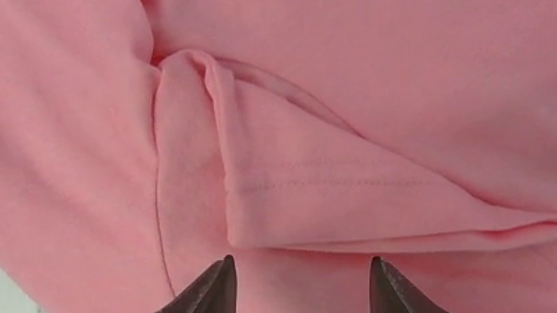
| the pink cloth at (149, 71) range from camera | 17 centimeters |
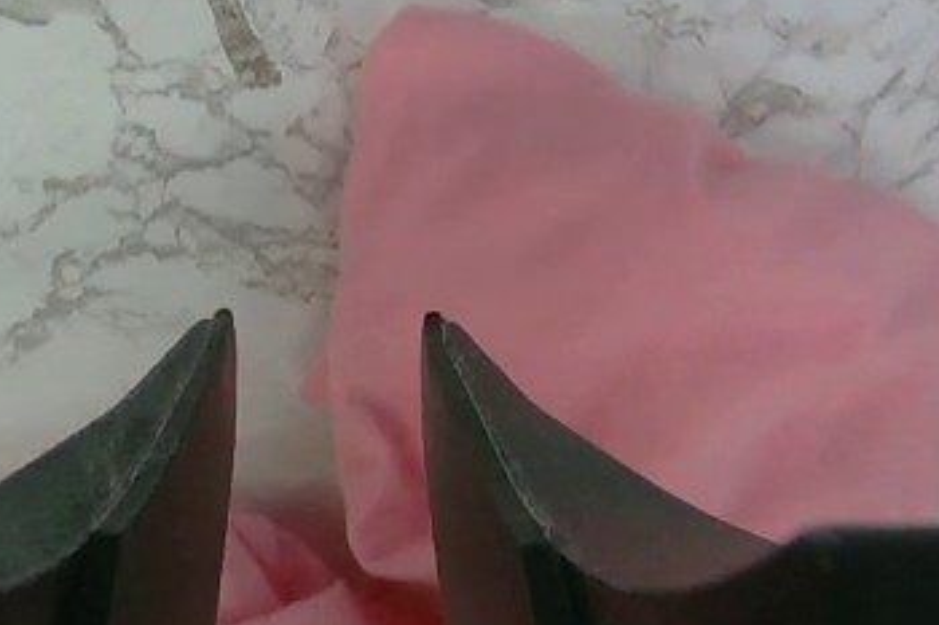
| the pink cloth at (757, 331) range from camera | 23 centimeters |
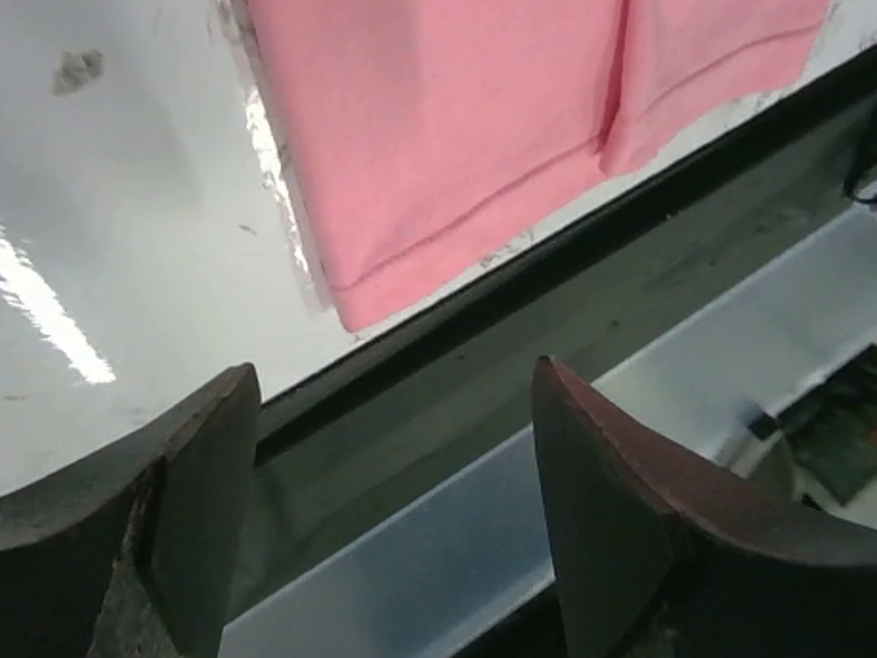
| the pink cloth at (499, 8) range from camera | 19 centimeters |
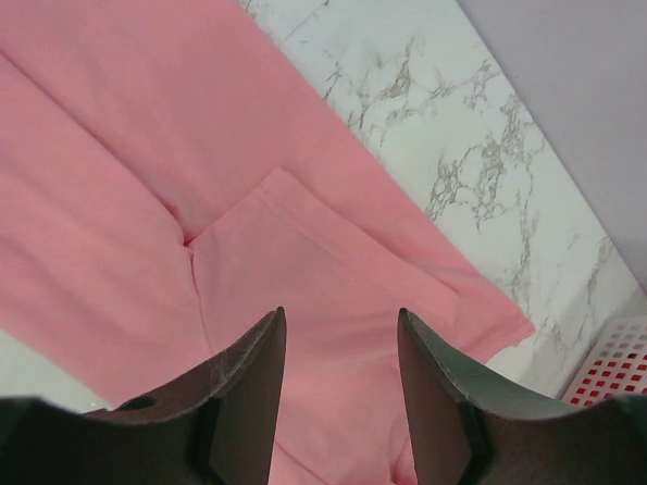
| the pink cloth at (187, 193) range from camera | 24 centimeters |
